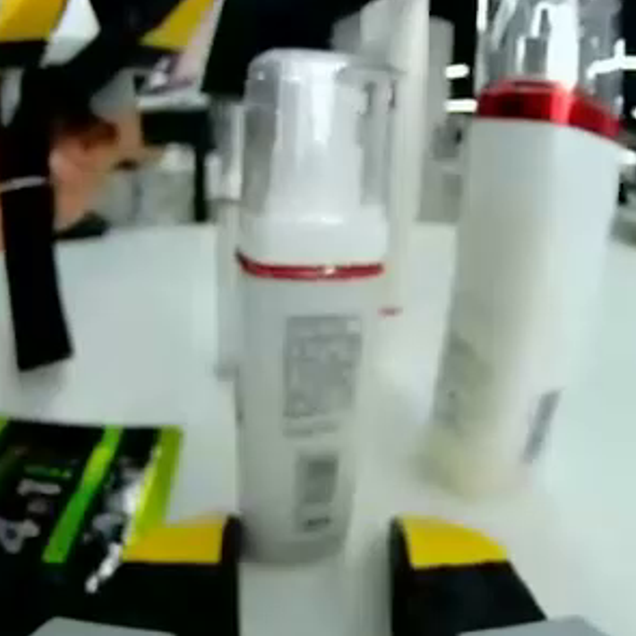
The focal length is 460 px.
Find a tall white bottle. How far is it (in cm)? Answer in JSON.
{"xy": [313, 212], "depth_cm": 8.4}
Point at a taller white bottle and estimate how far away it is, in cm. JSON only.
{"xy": [544, 154], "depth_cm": 10.4}
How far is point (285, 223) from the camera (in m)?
0.084
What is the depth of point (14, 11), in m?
0.092
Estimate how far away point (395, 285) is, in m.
0.208
